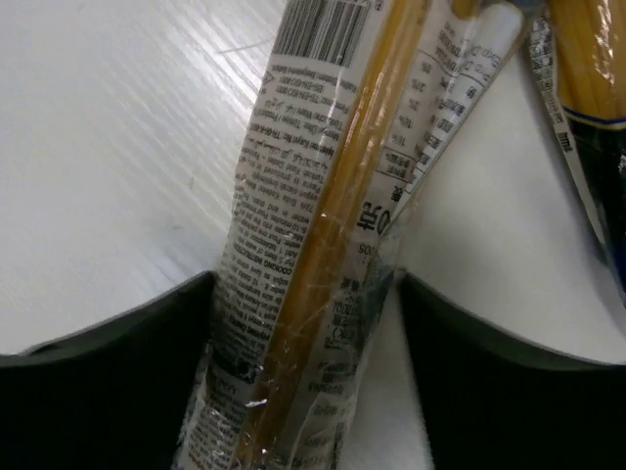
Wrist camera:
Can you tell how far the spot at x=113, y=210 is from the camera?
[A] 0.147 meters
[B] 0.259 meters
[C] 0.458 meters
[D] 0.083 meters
A
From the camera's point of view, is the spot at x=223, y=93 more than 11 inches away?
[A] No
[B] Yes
A
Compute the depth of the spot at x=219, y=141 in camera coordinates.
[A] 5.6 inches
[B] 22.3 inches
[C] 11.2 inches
A
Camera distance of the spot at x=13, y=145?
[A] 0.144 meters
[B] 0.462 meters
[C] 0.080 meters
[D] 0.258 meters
A
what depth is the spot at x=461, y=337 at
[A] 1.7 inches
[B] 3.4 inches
B
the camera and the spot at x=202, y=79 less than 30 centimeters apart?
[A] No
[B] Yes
B
